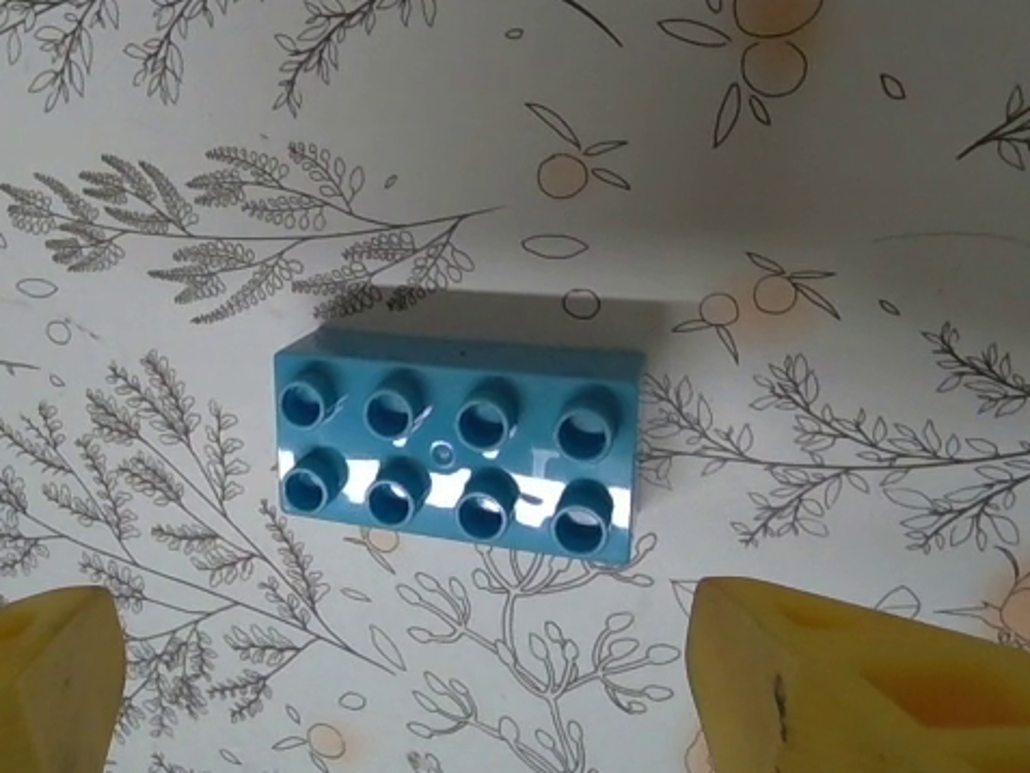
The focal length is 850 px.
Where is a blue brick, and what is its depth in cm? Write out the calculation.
Pixel: (458, 452)
Edges: (274, 433), (636, 460)
Apparent size = sqrt((636 - 274)^2 + (460 - 433)^2) = 363 px
Physical size ≈ 6.3 cm
Depth = focal length * physical size / apparent size = 850 * 6.3 / 363 = 14.8 cm
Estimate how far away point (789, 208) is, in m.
0.135
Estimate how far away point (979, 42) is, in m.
0.122
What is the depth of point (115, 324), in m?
0.186
